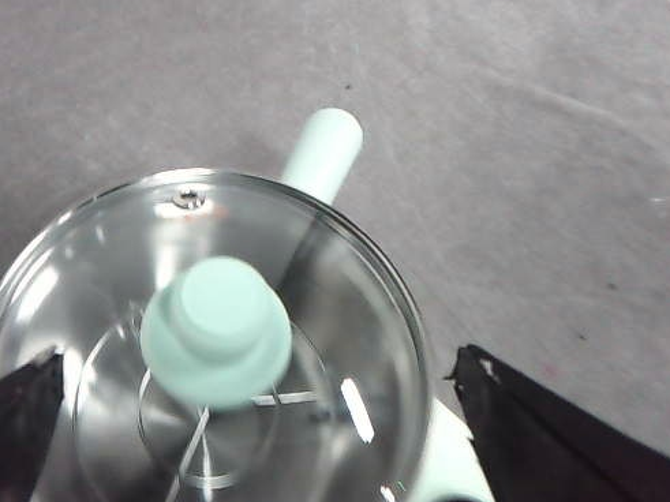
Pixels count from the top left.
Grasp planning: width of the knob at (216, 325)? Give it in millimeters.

47

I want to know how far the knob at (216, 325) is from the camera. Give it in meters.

0.185

